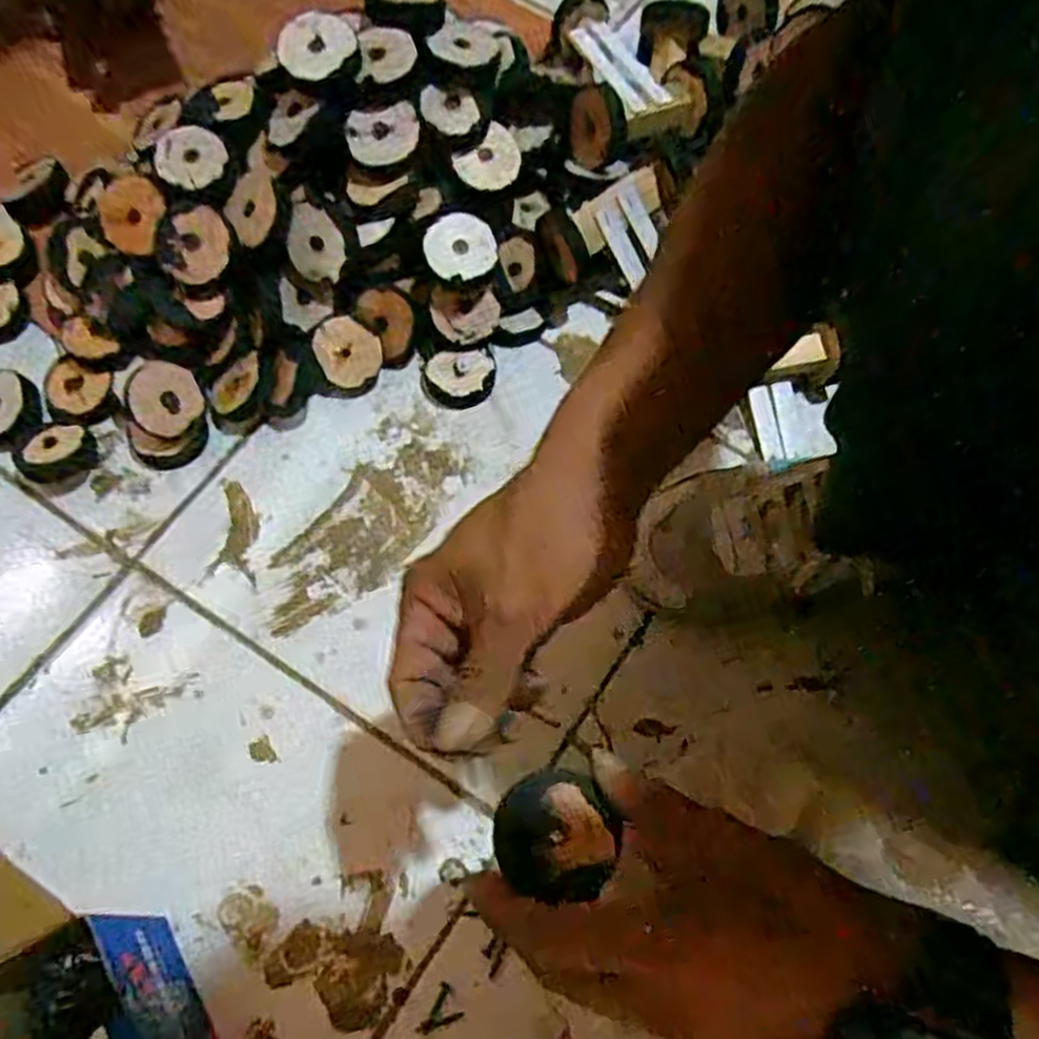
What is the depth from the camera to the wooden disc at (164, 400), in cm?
52.3
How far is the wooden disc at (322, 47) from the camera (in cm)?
48.8
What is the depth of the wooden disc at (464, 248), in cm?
52.8
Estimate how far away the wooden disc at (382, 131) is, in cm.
50.9
